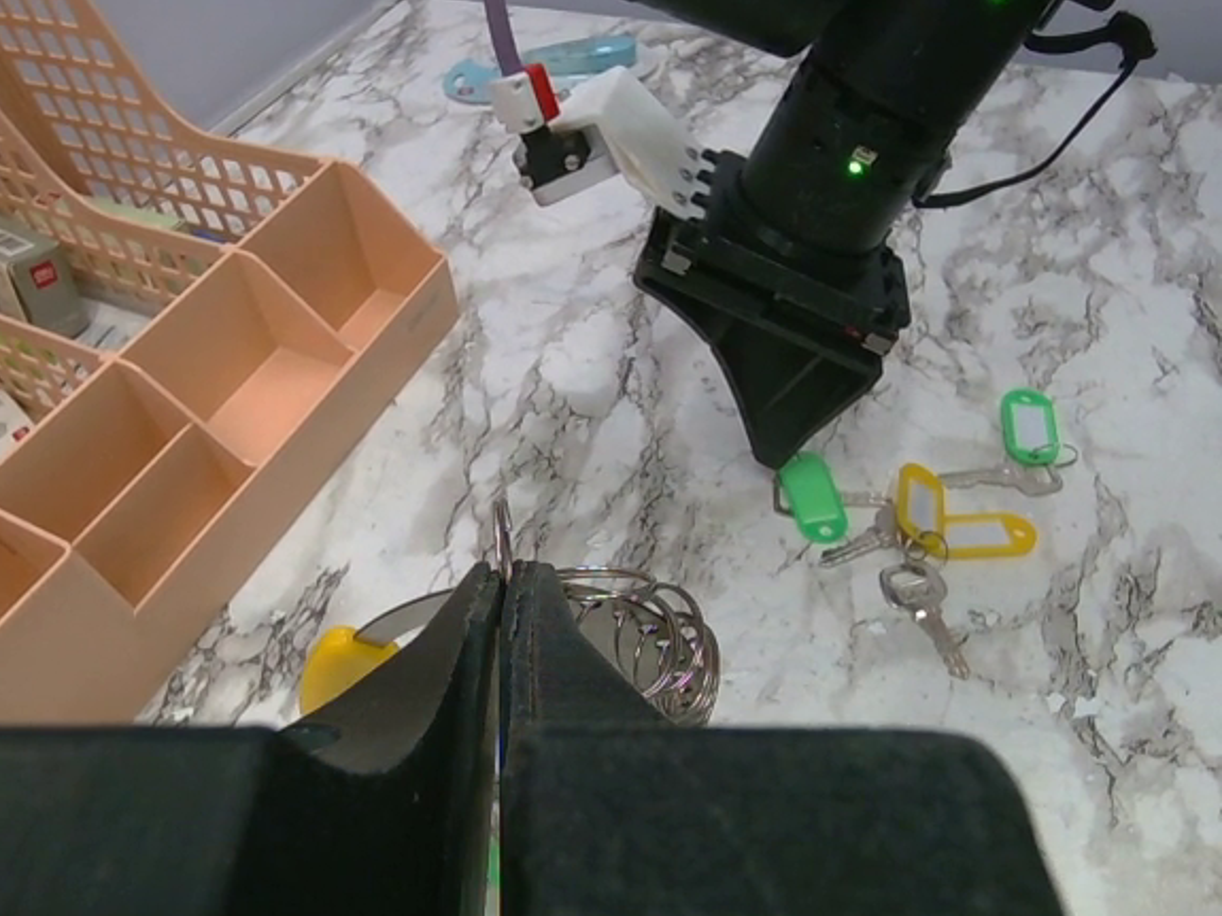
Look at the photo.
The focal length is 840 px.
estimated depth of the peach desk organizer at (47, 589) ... 29 cm
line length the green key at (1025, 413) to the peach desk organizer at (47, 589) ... 42 cm
